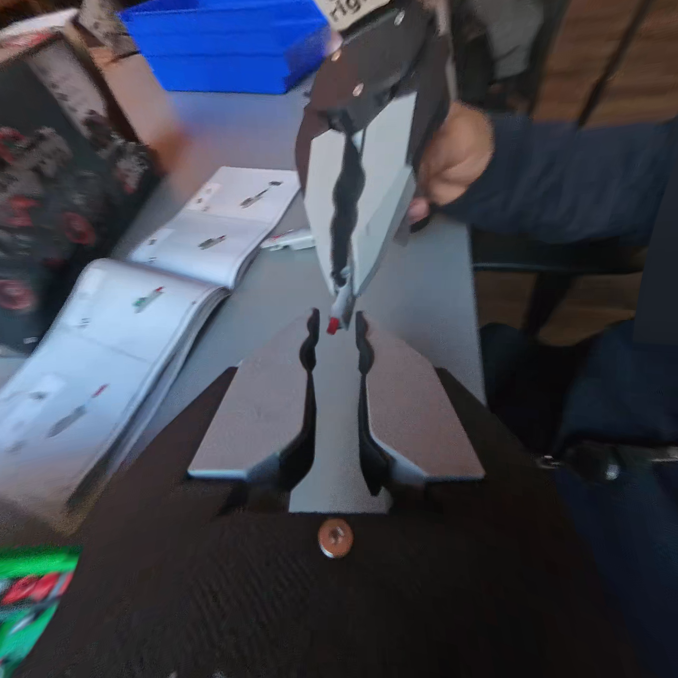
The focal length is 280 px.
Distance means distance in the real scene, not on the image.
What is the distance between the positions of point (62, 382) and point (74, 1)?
4241mm

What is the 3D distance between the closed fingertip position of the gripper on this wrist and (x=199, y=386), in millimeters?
136

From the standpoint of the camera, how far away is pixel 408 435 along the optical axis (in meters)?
0.072

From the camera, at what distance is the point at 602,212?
0.285m

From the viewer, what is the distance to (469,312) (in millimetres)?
231

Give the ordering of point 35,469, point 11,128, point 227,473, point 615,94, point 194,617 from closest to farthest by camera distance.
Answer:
point 194,617, point 227,473, point 35,469, point 11,128, point 615,94

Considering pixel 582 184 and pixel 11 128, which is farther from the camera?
pixel 582 184

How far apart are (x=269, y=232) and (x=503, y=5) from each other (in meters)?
1.022

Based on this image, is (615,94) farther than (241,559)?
Yes

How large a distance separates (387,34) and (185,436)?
22.0cm

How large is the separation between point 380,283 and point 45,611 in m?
0.294

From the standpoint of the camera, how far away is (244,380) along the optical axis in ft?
0.291

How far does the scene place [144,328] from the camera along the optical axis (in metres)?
0.230

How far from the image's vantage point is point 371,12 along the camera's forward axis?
161mm

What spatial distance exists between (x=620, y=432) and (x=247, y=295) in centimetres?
31.2

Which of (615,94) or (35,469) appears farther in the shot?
(615,94)

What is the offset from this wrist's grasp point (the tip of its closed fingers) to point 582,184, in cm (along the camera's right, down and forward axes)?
(23.3, -13.3, 12.0)

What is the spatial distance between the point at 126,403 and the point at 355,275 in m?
0.190

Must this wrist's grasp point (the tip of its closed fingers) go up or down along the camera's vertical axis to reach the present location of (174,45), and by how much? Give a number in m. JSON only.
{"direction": "up", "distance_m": 0.479}

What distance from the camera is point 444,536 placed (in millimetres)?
50

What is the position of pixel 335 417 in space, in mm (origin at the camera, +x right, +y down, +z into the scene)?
(-2, 54, 196)

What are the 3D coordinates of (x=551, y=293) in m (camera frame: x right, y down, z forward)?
(0.322, -0.069, 0.432)

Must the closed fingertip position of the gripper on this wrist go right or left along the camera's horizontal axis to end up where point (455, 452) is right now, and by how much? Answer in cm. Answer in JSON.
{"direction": "right", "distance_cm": 2.8}

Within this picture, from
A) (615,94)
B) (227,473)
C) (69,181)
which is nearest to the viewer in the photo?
(227,473)

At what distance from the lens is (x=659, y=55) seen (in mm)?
2119

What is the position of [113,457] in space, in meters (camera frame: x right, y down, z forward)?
(-0.154, 0.081, 0.194)

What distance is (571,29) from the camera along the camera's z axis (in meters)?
2.372
